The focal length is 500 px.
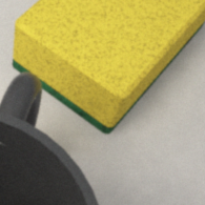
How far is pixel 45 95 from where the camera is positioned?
0.255 m

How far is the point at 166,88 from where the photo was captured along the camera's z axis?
0.271 m

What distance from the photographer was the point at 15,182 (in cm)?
17.3

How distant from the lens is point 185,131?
10.21 inches
